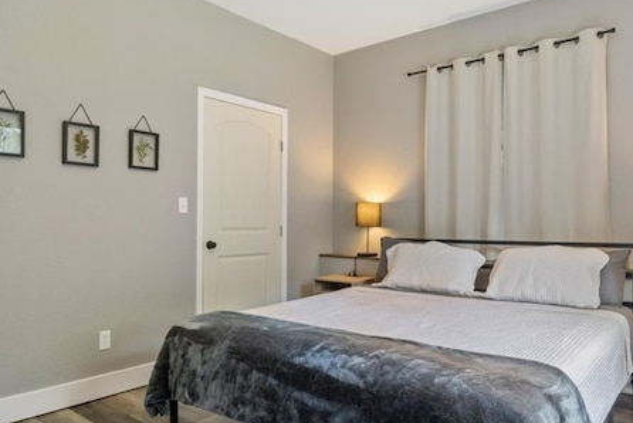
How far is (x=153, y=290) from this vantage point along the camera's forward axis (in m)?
3.35

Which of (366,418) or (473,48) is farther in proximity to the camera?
(473,48)

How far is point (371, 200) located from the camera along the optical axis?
14.6ft

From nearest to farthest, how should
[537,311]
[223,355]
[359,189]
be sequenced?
1. [223,355]
2. [537,311]
3. [359,189]

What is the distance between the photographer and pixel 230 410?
199 cm

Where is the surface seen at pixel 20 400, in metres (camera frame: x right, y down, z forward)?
(-1.63, 1.05, 2.69)

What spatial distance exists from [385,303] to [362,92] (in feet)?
8.02

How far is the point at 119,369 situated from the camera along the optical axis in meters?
3.14

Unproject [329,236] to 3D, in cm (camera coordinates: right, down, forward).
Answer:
(15, 26, 475)

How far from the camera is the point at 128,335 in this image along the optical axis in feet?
10.5

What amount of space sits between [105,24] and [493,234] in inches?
118

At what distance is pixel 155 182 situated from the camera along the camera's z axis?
11.1 ft

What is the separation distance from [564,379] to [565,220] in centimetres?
207

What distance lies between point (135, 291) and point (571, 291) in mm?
2744

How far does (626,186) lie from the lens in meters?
3.06

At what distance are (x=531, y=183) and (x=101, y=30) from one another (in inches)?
121

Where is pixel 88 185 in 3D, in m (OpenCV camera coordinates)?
(-1.39, -0.15, 3.04)

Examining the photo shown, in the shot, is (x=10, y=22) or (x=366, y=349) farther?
(x=10, y=22)

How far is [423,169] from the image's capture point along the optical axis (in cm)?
410

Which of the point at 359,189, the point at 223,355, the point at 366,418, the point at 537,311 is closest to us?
the point at 366,418

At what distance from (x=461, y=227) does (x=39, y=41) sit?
3.05 m

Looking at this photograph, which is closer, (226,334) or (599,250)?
(226,334)

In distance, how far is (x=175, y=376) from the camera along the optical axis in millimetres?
2269
